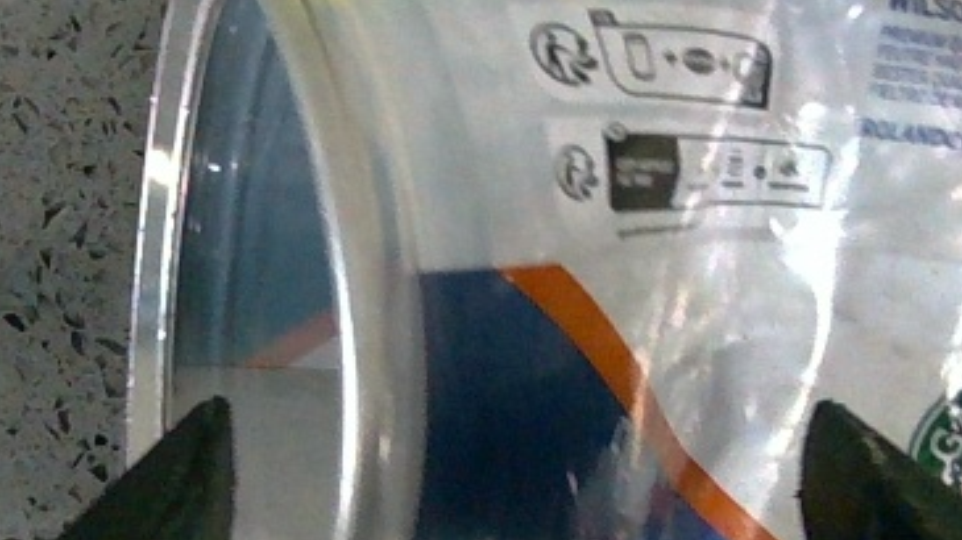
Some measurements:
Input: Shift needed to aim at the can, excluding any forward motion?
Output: Before approaching the can, the arm must first move 0 cm to the right and 2 cm up.
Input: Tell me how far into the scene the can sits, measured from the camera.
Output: The can has a depth from the camera of 10 cm.
